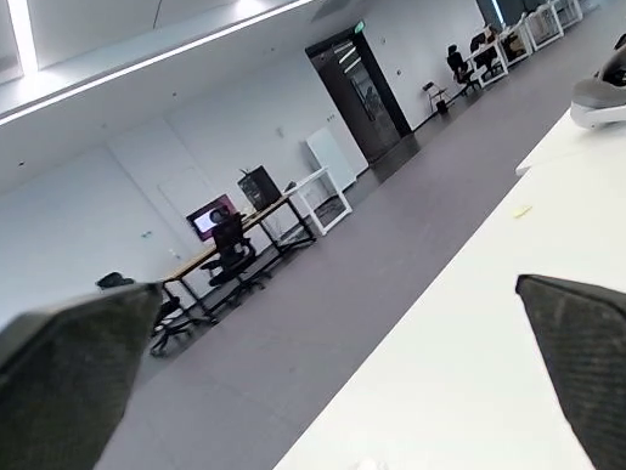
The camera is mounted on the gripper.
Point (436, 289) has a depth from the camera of 0.599m.
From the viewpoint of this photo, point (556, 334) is 0.079m away.
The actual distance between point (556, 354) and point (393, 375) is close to 0.428m.
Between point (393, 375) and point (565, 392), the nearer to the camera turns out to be point (565, 392).
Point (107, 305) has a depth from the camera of 0.072m.
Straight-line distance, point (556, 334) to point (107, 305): 0.095m.
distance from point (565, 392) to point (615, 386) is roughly 0.016m
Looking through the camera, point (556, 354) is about 0.079m away.
